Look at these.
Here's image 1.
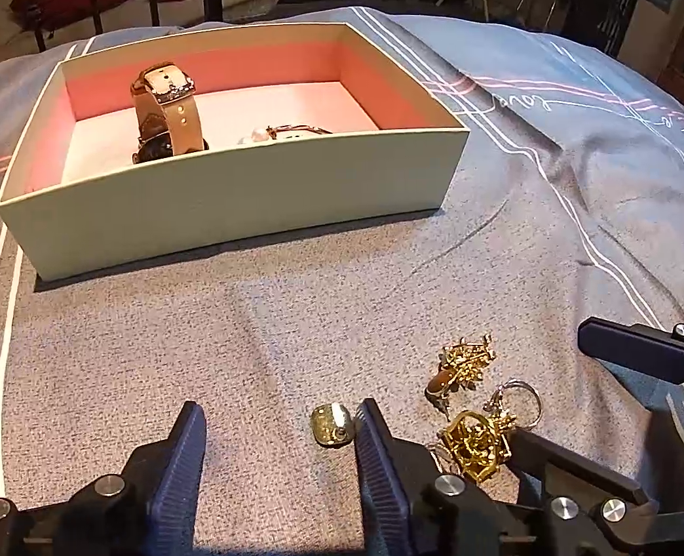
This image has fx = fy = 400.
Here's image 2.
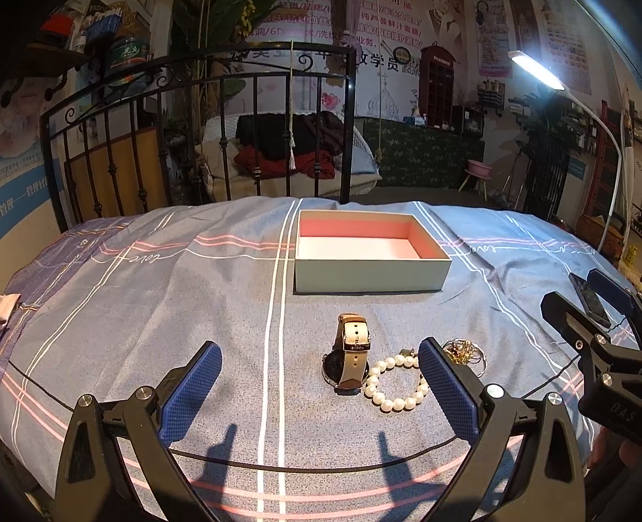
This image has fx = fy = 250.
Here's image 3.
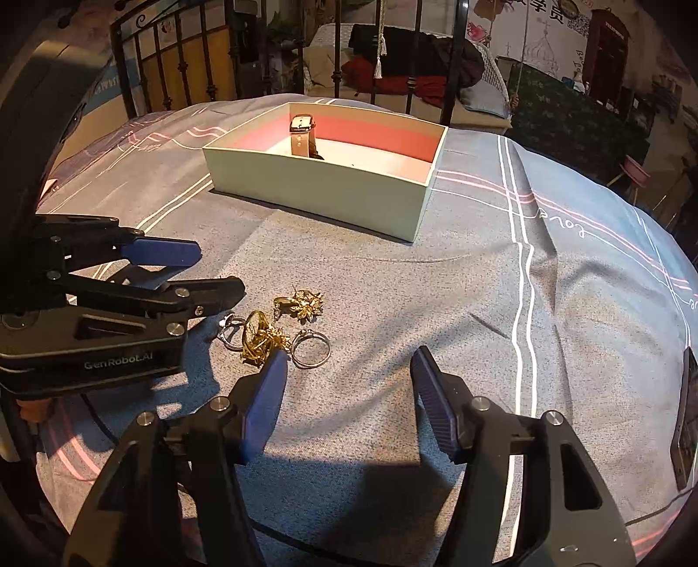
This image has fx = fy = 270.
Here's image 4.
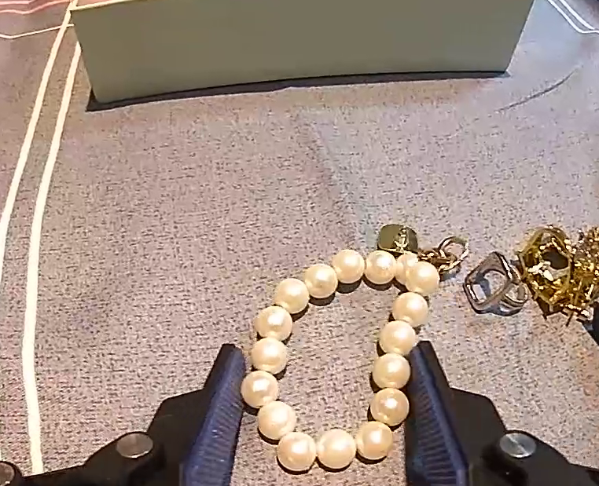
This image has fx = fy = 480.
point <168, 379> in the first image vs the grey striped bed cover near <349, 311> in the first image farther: The grey striped bed cover near <349, 311> in the first image
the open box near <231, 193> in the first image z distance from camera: 5.8 in
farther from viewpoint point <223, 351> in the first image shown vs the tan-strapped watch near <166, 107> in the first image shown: The tan-strapped watch near <166, 107> in the first image shown
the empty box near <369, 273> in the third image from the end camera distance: 11.2 in
